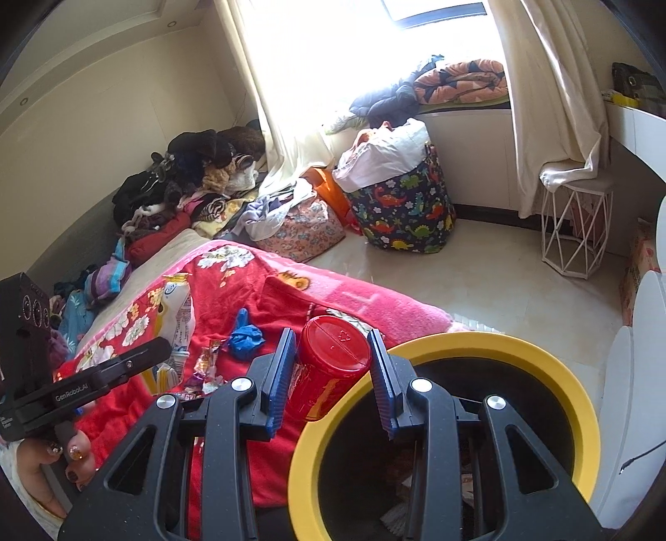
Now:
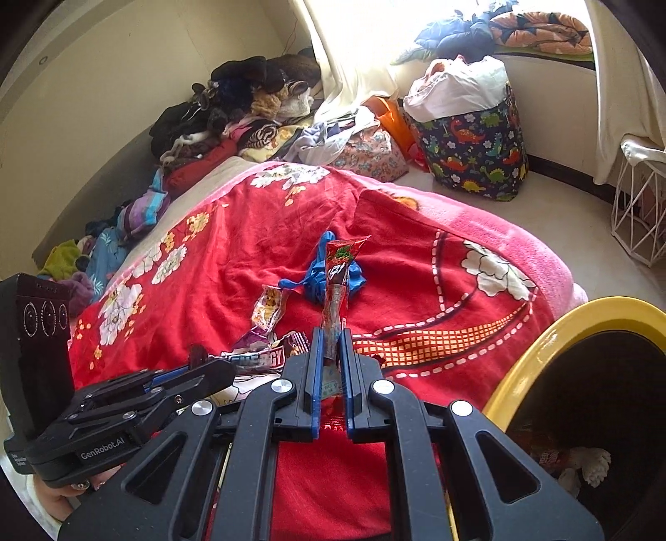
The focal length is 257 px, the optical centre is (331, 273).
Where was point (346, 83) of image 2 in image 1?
[287, 155]
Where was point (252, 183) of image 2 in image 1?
[199, 264]
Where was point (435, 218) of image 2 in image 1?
[317, 292]
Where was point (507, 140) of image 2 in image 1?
[429, 197]
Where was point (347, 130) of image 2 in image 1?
[286, 203]
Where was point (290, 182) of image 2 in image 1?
[226, 266]
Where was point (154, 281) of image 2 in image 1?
[124, 344]
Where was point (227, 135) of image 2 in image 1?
[182, 208]
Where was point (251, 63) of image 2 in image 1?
[203, 137]
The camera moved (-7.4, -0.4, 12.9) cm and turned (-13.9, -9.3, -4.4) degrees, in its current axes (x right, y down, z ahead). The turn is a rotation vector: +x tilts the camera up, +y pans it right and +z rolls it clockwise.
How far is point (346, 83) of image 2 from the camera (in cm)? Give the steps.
Match in image 1: (287, 155)
Lens distortion: too large to triangulate
Depth by eye ≈ 127.3 cm
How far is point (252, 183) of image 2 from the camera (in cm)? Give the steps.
Match in image 1: (199, 264)
Lens distortion: too large to triangulate
Depth by eye ≈ 58.1 cm
